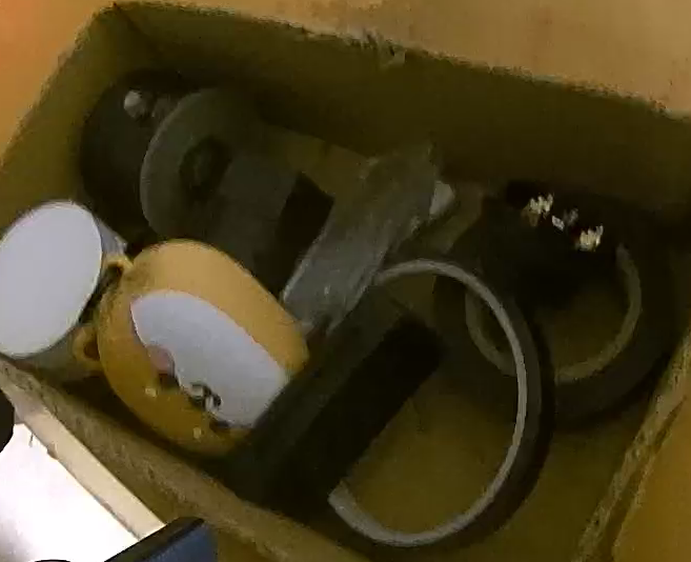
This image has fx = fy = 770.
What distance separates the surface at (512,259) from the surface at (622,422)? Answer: 5.8 cm
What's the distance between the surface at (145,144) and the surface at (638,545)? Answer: 20.2 cm
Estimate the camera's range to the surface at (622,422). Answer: 21.7 cm
